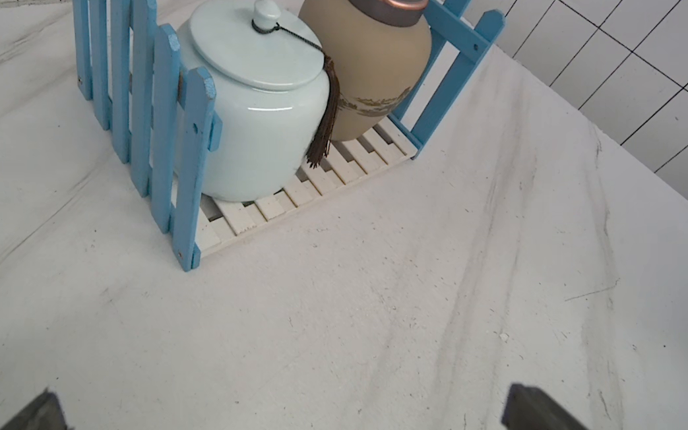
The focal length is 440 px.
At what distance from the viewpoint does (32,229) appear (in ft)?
0.931

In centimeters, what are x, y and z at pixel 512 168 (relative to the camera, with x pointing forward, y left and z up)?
(57.0, -19.8, 5.6)

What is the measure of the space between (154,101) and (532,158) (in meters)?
0.495

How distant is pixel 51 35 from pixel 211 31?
0.764 feet

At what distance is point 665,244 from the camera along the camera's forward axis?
60.4 cm

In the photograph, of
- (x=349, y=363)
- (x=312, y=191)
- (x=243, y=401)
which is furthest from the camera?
(x=312, y=191)

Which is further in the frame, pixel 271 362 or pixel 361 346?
pixel 361 346

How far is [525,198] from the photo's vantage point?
21.45 inches

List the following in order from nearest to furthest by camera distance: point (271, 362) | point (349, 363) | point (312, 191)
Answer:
point (271, 362) < point (349, 363) < point (312, 191)

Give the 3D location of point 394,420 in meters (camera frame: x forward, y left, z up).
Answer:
(0.329, -0.031, -0.128)

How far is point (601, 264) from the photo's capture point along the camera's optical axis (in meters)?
0.528

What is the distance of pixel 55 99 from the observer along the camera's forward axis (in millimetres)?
345

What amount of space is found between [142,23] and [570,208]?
1.676 feet

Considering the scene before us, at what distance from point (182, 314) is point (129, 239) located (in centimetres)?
6.6

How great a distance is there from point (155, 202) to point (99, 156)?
0.244 ft

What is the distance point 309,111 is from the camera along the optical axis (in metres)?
0.300

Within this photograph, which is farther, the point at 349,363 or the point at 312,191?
the point at 312,191

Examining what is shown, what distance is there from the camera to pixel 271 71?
0.276 m

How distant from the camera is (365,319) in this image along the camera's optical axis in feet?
1.191

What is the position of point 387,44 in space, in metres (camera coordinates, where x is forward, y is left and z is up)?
(0.353, -0.034, 0.129)

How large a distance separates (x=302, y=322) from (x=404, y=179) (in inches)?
7.92

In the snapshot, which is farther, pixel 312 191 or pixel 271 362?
pixel 312 191

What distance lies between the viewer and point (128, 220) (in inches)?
12.53
